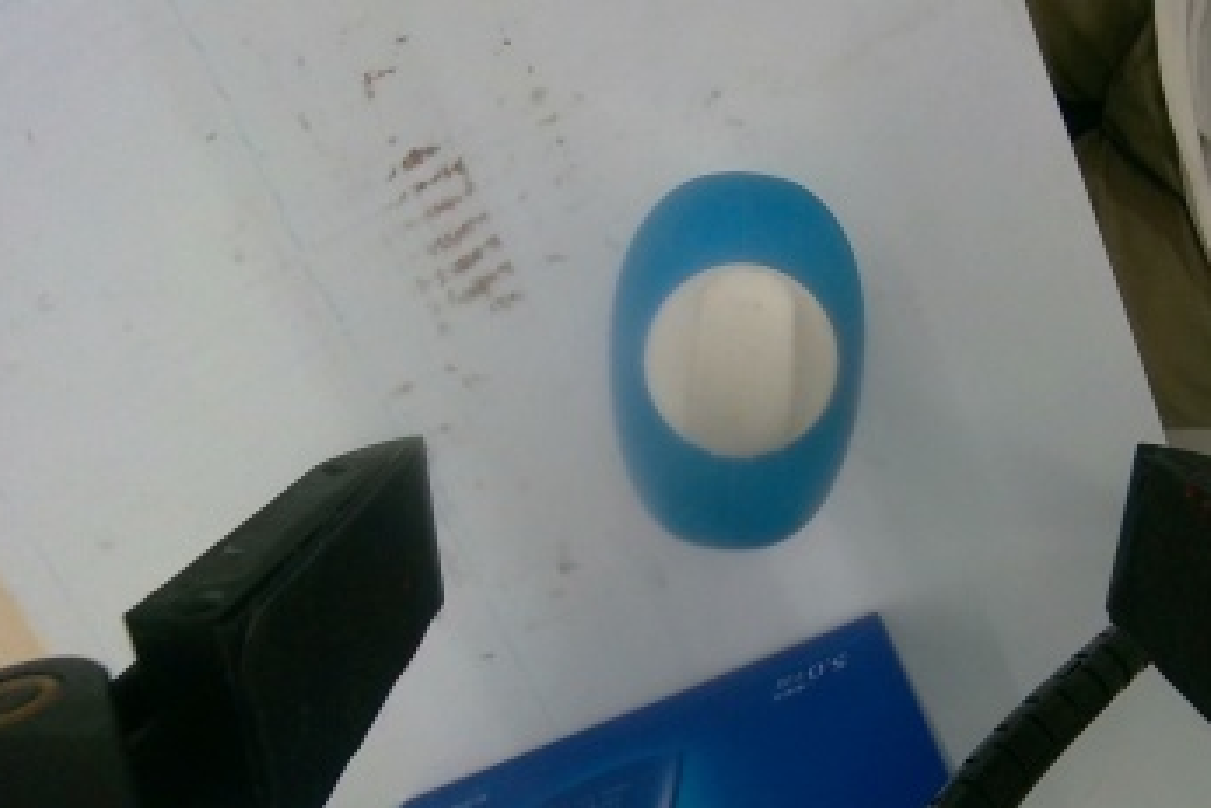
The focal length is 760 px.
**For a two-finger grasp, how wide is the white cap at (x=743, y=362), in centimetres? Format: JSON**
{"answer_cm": 3.2}

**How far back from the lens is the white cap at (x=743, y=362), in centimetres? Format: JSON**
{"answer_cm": 12.4}

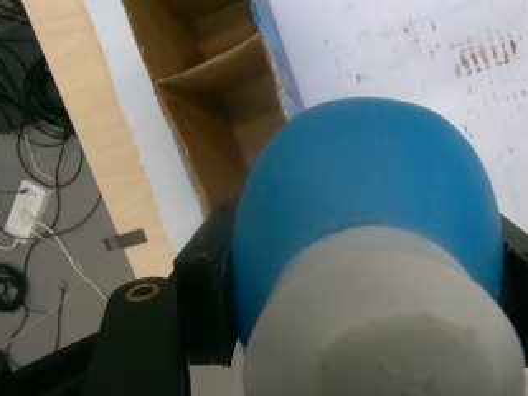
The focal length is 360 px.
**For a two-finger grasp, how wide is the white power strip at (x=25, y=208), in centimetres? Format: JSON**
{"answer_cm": 10.8}

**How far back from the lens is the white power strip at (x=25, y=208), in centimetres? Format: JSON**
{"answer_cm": 122.9}

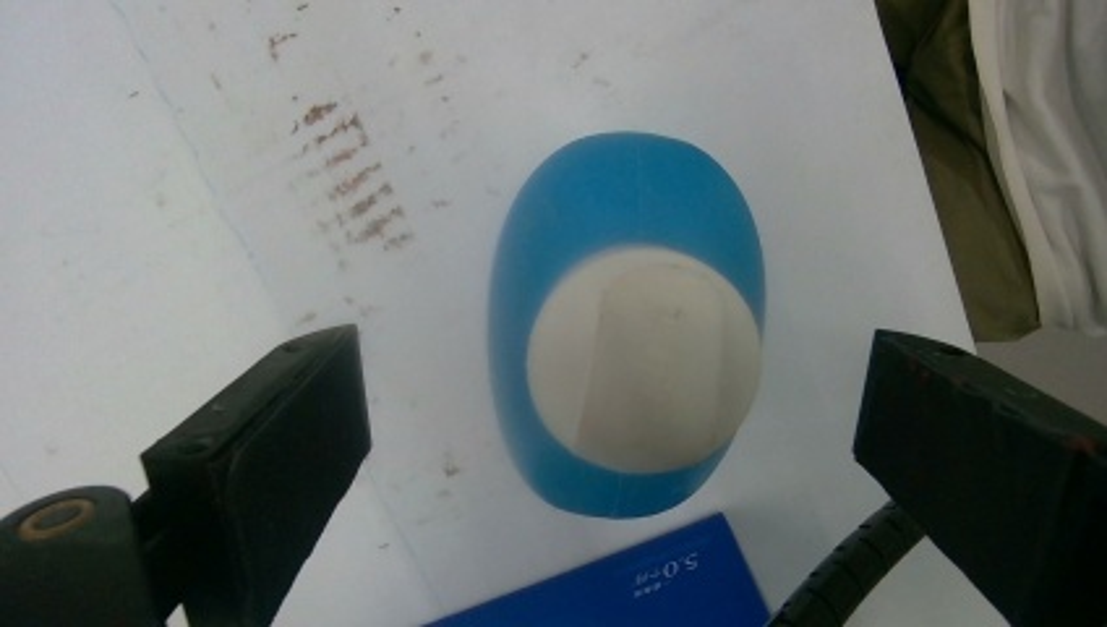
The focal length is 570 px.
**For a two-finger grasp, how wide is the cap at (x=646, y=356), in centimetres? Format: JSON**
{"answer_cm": 3.2}

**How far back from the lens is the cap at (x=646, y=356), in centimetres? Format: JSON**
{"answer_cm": 7.2}

